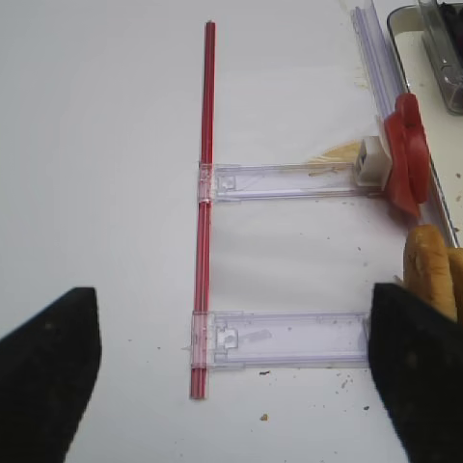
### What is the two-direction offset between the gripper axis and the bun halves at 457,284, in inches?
It's 4.9 inches to the right and 2.5 inches down in the gripper's frame.

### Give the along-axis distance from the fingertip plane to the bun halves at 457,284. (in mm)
Around 123 millimeters forward.

